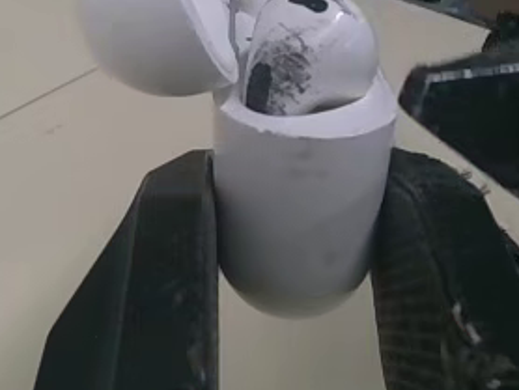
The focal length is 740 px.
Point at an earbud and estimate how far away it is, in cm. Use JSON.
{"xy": [312, 55], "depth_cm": 7.3}
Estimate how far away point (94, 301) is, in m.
0.07
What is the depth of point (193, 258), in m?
0.07
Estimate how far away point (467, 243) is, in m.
0.07
